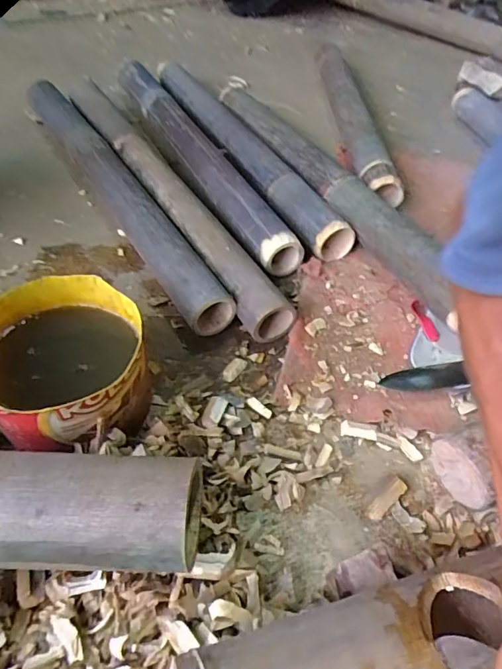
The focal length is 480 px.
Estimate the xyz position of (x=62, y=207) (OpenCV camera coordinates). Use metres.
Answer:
(-0.278, -0.187, 0.713)

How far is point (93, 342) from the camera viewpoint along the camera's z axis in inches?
19.11

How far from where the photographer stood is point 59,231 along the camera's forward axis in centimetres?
66.5

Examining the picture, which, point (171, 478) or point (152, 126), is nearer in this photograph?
point (171, 478)

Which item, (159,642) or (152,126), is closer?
(159,642)

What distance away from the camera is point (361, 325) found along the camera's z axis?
56.8cm

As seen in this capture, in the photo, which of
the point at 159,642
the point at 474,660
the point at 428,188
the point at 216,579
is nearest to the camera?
the point at 474,660

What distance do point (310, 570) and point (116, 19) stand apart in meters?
1.629

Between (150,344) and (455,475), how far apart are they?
0.331m

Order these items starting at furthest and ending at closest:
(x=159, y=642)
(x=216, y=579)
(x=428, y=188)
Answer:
(x=428, y=188) > (x=216, y=579) > (x=159, y=642)

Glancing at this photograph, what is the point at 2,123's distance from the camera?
89.5cm

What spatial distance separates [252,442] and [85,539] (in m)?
0.190

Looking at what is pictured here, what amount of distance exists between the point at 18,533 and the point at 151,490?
8.9cm

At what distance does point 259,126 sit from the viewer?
31.46 inches

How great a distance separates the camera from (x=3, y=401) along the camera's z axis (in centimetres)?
40.9

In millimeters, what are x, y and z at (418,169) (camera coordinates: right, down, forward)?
(280, -275, 806)

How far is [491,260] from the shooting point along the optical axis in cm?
24.8

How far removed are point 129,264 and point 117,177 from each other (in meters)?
0.134

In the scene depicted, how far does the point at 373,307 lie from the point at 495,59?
0.932 m

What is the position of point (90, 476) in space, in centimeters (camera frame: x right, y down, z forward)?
(-11.0, 9.7, 33.0)

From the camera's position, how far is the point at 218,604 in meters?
0.337

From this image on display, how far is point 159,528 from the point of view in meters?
0.315
